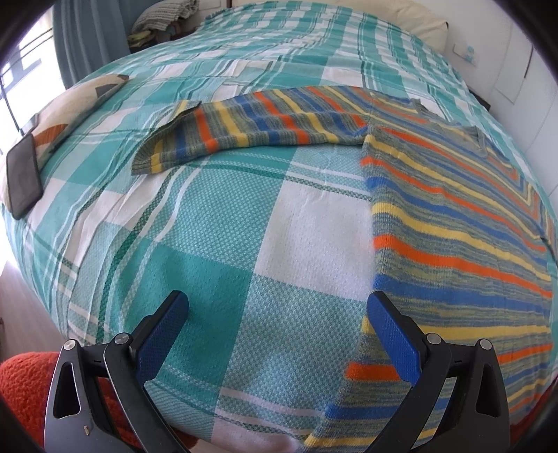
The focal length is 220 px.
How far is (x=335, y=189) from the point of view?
161 mm

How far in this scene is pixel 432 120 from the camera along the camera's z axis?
0.819 feet

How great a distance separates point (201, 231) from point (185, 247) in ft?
0.051

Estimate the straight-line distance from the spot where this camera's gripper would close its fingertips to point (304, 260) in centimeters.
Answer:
2.4

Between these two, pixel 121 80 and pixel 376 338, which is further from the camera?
pixel 121 80

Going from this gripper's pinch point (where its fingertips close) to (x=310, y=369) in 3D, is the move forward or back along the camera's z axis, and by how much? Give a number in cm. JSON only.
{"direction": "back", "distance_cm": 3.0}

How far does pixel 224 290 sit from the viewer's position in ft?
0.398

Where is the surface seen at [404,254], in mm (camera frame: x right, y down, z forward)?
(85, 16, 125)

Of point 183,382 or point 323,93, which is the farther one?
point 323,93

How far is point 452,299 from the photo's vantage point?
11.0 centimetres

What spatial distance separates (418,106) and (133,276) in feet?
1.444

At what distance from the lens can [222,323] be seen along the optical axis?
112 millimetres

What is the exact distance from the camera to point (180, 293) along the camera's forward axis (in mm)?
104

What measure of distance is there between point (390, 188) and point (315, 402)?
157 millimetres

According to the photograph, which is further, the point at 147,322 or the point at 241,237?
the point at 241,237

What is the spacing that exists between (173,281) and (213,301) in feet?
0.098

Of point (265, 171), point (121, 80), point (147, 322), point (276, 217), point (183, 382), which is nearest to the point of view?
point (147, 322)

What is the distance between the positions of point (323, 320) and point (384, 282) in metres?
0.043

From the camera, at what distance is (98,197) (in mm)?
153

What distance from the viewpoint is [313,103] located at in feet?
0.746

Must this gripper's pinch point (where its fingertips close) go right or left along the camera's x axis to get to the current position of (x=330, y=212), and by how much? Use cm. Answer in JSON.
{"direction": "right", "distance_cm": 3.9}

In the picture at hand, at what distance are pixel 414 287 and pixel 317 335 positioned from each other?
0.070 m

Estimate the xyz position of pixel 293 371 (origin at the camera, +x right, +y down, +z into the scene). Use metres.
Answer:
(0.010, 0.078, 0.100)

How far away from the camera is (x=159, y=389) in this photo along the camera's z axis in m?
0.094

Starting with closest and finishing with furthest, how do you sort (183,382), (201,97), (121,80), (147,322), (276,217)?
1. (147,322)
2. (183,382)
3. (276,217)
4. (201,97)
5. (121,80)

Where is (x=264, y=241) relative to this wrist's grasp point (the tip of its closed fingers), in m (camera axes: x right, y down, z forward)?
(-0.008, -0.028, 0.006)

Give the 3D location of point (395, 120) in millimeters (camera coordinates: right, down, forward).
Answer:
(160, -150, 230)
